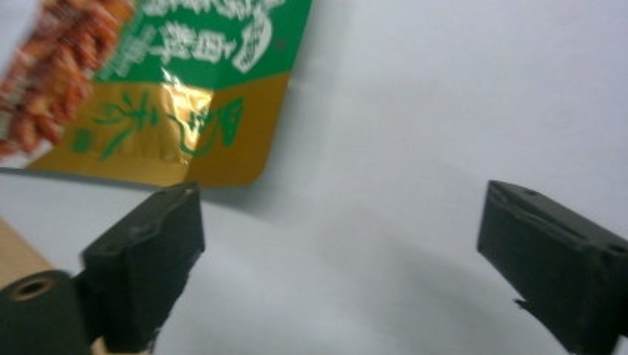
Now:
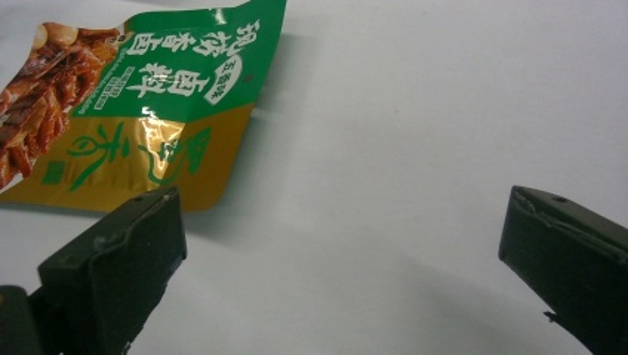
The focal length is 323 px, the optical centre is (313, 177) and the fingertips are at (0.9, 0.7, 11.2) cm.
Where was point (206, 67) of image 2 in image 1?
[232, 31]
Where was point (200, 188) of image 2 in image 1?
[238, 161]
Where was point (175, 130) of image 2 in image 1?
[204, 100]
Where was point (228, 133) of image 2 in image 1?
[263, 104]
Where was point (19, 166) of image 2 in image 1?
[46, 134]
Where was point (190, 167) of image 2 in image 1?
[224, 139]
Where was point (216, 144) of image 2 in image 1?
[251, 115]
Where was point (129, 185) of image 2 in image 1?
[161, 156]
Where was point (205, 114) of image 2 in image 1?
[235, 82]
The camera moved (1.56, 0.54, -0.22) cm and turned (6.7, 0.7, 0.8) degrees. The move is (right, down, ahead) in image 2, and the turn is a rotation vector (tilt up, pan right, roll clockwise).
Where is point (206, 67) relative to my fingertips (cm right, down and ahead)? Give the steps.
In image 1: (232, 31)
Lens distortion: small
Corrected for the turn = (232, 31) rotated by (-6.7, -0.7, -0.8) degrees = (230, 75)
Disparity in x = 230 - 206 = 24 px
Pixels from centre = 230 - 313 = -83 px
Depth = (focal length * move right - pixels from centre * move ahead) / disparity = (323 * 1.56 - (-83) * (-0.22)) / 24 = (503.88 - 18.26) / 24 = 485.62 / 24 = 20.2 cm
Right of the camera = (x - centre x) * depth / focal length = (206 - 313) * 20.2 / 323 = -6.7 cm
Down from the camera = (y - centre y) * depth / focal length = (67 - 177) * 20.2 / 323 = -6.9 cm
From the fingertips = (right, down, depth) - fingertips = (-6.7, -6.9, 20.2) - (0.9, 0.7, 11.2) = (-7.6, -7.6, 9.0) cm
Between the fingers? no
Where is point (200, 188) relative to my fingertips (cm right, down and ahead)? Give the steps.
In image 1: (238, 161)
Lens distortion: small
Corrected for the turn = (238, 161) rotated by (-6.7, -0.7, -0.8) degrees = (234, 200)
Disparity in x = 234 - 200 = 34 px
Pixels from centre = 234 - 313 = -79 px
Depth = (focal length * move right - pixels from centre * move ahead) / disparity = (323 * 1.56 - (-79) * (-0.22)) / 34 = (503.88 - 17.38) / 34 = 486.5 / 34 = 14.3 cm
Right of the camera = (x - centre x) * depth / focal length = (200 - 313) * 14.3 / 323 = -5.0 cm
Down from the camera = (y - centre y) * depth / focal length = (188 - 177) * 14.3 / 323 = 0.5 cm
From the fingertips = (right, down, depth) - fingertips = (-5.0, 0.5, 14.3) - (0.9, 0.7, 11.2) = (-5.9, -0.2, 3.1) cm
Between the fingers? no
